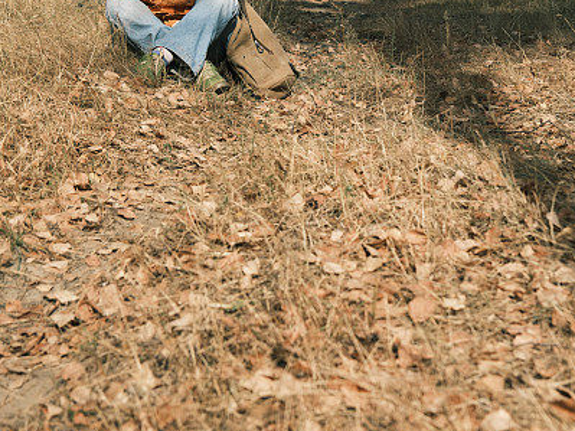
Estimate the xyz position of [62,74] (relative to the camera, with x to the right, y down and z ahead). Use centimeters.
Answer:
(-155, -99, 480)

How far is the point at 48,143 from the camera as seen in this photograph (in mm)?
4030

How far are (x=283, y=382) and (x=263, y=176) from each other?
4.83 ft

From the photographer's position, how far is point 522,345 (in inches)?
98.1

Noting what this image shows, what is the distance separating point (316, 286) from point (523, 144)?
201cm

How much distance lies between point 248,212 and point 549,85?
3042mm

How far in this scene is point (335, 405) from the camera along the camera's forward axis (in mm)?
2336

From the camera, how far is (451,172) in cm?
361

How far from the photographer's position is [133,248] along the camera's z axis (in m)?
3.33

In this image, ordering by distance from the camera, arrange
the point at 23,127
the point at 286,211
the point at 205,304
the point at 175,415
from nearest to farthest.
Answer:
the point at 175,415, the point at 205,304, the point at 286,211, the point at 23,127

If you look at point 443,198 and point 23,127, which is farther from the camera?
point 23,127

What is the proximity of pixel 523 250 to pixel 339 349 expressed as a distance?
999 millimetres

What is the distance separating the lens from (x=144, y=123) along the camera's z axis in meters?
4.48

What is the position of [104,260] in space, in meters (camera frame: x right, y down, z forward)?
(-0.87, 0.21, 3.39)

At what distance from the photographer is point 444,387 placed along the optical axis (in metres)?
2.35

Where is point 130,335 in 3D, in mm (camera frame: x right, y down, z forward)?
(-615, 469, 2817)

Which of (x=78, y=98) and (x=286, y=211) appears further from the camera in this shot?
(x=78, y=98)

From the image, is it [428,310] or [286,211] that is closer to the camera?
[428,310]

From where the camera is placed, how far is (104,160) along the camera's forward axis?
4.12 metres

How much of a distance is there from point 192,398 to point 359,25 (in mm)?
5639

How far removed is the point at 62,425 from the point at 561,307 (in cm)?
187

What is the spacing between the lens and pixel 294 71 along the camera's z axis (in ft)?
17.7

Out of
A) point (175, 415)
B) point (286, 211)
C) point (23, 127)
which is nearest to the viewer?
point (175, 415)
